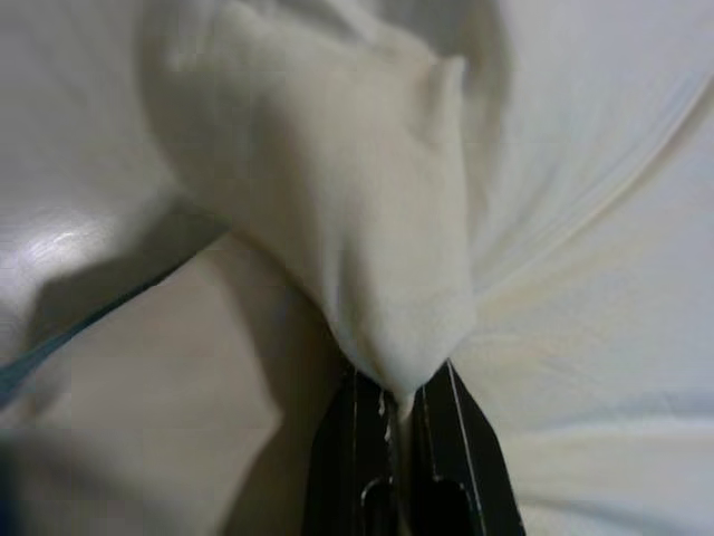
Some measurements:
Between the spot at <129, 383> and the spot at <358, 465>, how far is it, in inches? Roughly is fine.
Answer: 2 in
Give the depth of the spot at <463, 451> relative to the camera. [inches] Roughly is fine.
Answer: 3 in
Looking at this photo, what's the depth of the spot at <122, 465>, in inches? Roughly is fine.
Answer: 3 in
i need the depth for the spot at <358, 465>
[inches] Roughly is fine.
Answer: 3 in
Tell me the distance between the camera and the spot at <385, 250>. [inches] Roughly is fine.
Answer: 3 in
What depth would a depth sensor at the camera report for the spot at <457, 427>, in inches? Roughly is fine.
Answer: 3 in
Quick one: depth of the spot at <426, 250>, in inches? Roughly is fine.
Answer: 3 in
What is the Euclidean distance between the spot at <426, 250> and the spot at <122, 465>, in inches? Roughly is fine.
Answer: 3 in
